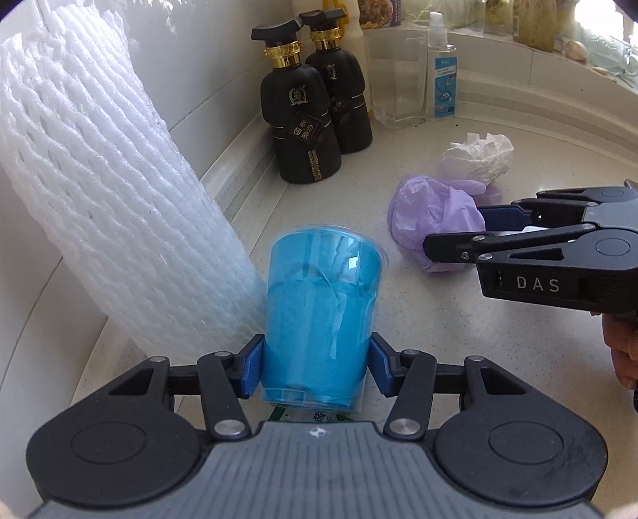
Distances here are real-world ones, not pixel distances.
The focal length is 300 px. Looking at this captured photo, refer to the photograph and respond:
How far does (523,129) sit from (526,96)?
0.161 feet

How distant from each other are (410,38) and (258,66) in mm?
184

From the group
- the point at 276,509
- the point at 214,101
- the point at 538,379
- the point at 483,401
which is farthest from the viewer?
the point at 214,101

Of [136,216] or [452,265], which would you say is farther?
[452,265]

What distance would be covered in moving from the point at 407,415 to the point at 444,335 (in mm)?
120

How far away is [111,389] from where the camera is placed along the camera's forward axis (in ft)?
0.212

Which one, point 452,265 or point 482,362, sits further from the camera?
point 452,265

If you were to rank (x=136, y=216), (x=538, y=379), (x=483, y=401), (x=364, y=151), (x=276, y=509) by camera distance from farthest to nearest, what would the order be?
(x=364, y=151) > (x=538, y=379) > (x=136, y=216) > (x=483, y=401) > (x=276, y=509)

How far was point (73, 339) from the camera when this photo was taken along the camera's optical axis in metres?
0.119

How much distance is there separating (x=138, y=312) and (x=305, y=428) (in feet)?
0.277

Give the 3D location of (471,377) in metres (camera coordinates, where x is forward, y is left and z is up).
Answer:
(0.076, -0.047, -0.033)

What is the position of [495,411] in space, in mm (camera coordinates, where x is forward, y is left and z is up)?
(59, -46, -37)

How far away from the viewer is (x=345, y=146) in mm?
289

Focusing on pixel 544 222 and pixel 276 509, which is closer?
pixel 276 509

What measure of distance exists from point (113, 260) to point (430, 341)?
17.2 cm

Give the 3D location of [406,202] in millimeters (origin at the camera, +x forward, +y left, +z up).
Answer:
(186, -59, 45)

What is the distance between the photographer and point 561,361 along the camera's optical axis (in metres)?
0.135

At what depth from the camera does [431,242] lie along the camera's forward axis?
0.167 metres

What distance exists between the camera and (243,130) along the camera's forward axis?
0.240 meters

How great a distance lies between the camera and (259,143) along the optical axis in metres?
0.250

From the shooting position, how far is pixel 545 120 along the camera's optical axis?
26.7cm

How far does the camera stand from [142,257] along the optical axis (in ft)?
0.315

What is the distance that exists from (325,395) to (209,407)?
55 mm
